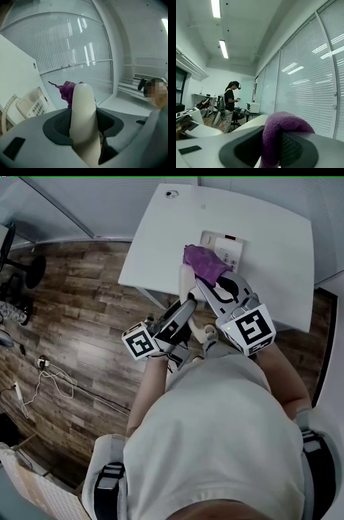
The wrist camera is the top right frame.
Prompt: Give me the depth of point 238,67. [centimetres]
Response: That's 463.0 centimetres.

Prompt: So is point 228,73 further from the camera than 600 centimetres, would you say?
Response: No.

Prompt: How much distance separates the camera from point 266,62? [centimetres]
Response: Its depth is about 259.4 centimetres.

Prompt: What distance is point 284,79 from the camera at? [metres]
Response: About 1.277 metres from the camera.

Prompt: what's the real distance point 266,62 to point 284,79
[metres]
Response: 1.492 metres

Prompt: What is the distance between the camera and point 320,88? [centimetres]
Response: 56.8 centimetres, roughly.

